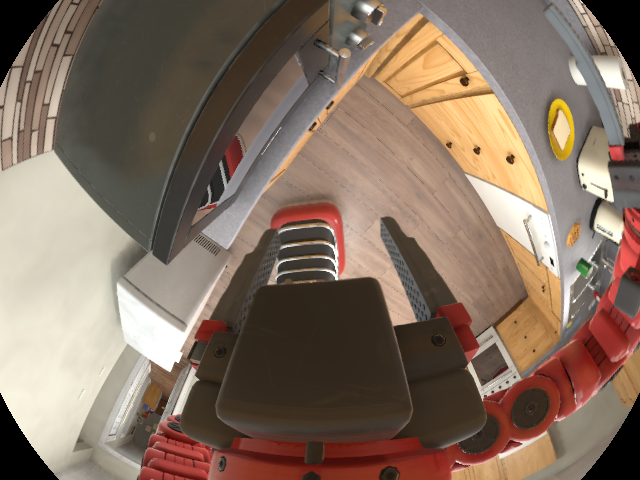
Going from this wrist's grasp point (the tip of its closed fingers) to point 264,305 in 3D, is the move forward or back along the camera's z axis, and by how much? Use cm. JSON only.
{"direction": "back", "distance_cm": 12.3}

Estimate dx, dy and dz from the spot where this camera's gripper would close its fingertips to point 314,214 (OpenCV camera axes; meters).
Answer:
(-0.039, -0.138, 1.039)

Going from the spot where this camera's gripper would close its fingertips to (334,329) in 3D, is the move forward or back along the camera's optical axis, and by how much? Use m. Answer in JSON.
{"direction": "back", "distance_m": 0.131}

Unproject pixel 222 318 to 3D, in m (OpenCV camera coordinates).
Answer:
(-0.043, 0.035, 0.083)

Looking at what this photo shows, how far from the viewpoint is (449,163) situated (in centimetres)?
122.4

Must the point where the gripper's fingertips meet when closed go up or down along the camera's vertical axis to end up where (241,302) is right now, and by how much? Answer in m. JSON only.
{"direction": "down", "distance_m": 0.036}

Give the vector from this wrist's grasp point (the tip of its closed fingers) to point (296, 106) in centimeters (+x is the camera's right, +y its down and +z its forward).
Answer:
(-5.0, -23.8, 16.9)

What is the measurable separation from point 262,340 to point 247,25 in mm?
217

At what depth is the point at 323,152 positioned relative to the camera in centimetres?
124.9

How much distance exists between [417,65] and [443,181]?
940mm

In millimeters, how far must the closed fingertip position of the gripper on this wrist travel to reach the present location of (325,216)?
1044

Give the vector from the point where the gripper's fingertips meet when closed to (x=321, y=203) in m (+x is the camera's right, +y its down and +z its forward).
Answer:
(0.002, -0.216, 1.123)

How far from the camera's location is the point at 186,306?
100.1 centimetres

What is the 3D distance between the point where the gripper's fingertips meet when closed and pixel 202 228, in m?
0.245

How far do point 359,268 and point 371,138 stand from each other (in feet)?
3.162

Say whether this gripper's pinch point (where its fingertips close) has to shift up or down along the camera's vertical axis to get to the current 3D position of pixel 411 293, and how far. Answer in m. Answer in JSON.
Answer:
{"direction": "down", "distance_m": 0.033}

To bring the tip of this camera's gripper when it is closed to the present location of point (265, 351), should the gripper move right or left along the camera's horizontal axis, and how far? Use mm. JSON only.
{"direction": "left", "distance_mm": 17}

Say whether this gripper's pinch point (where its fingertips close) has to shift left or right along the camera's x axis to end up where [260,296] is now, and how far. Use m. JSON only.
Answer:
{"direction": "left", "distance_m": 0.021}

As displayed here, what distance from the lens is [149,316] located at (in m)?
0.846

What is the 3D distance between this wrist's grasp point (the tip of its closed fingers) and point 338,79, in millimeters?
229
